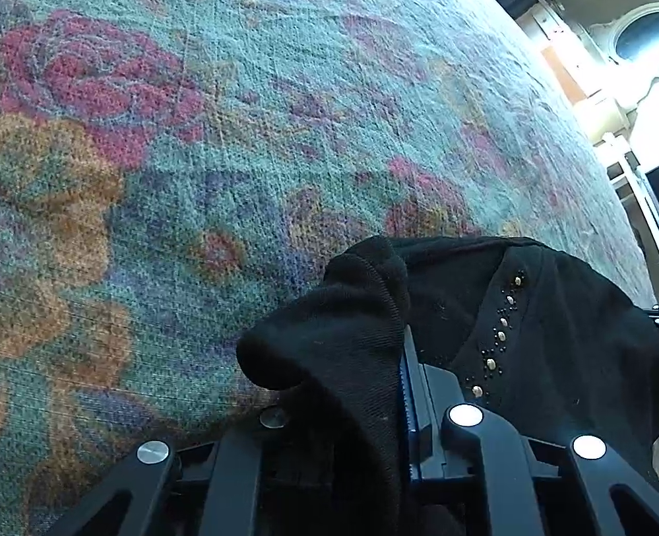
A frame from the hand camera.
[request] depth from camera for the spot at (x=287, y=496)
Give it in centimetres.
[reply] 7.5
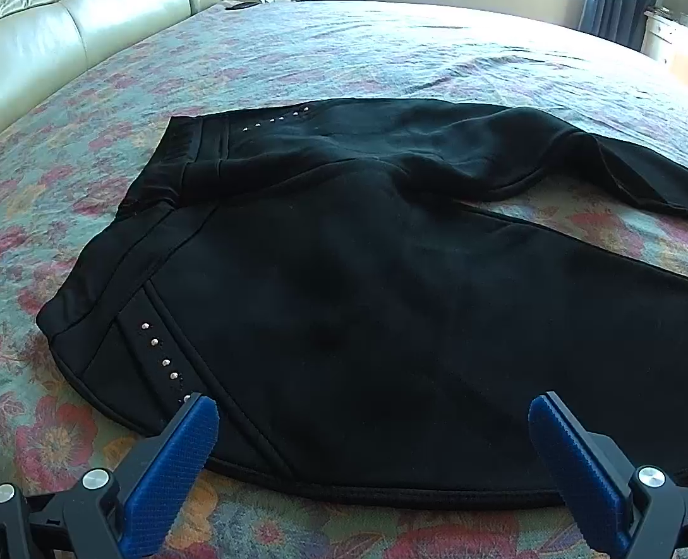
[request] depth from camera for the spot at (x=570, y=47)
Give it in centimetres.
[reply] 87.4
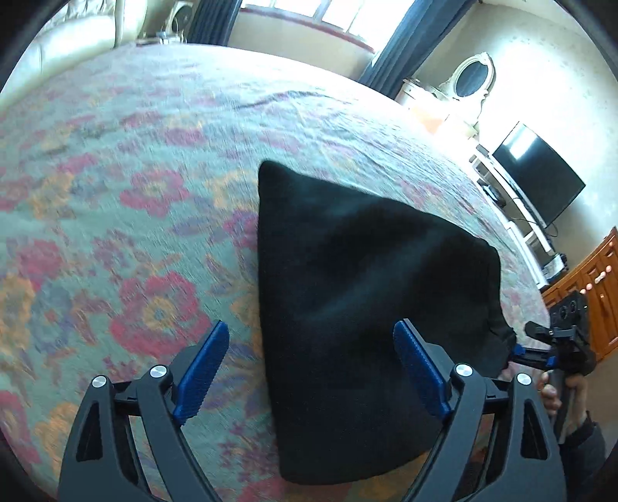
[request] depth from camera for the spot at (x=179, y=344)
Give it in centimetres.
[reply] 15.1
